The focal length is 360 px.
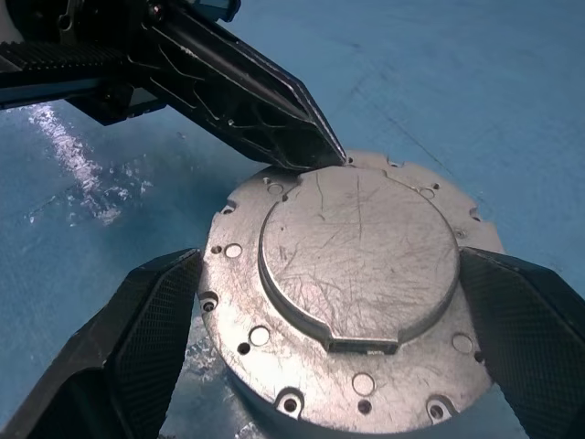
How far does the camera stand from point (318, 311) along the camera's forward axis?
0.09 meters

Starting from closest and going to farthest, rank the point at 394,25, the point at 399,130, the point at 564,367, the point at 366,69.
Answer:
the point at 564,367
the point at 399,130
the point at 366,69
the point at 394,25

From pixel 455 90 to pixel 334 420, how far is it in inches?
9.17

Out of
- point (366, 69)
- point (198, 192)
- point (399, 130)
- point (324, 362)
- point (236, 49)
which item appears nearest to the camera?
point (324, 362)

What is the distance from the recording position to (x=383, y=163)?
0.410 ft

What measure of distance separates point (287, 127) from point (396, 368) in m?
0.08

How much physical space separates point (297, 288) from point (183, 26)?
0.277 ft

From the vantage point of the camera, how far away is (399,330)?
0.273 feet

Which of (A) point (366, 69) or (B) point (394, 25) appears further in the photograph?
(B) point (394, 25)

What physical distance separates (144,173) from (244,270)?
0.11m

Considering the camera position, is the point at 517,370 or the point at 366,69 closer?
the point at 517,370

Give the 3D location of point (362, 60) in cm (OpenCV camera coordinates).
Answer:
(5.5, -11.4, 25.7)

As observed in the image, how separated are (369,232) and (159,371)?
62 mm

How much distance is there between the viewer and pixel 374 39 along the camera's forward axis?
0.906 ft

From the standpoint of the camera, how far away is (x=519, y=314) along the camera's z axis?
0.243 ft

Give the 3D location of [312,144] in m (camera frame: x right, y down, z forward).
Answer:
(0.009, -0.025, 0.121)

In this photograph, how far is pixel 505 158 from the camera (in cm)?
20.2

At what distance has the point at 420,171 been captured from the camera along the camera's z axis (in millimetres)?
123

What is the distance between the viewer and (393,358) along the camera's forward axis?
0.08 metres

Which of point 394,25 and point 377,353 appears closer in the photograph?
point 377,353

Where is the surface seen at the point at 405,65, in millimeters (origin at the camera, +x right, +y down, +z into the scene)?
(86, -110, 256)

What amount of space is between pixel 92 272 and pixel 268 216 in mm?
90

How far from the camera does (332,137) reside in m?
0.12
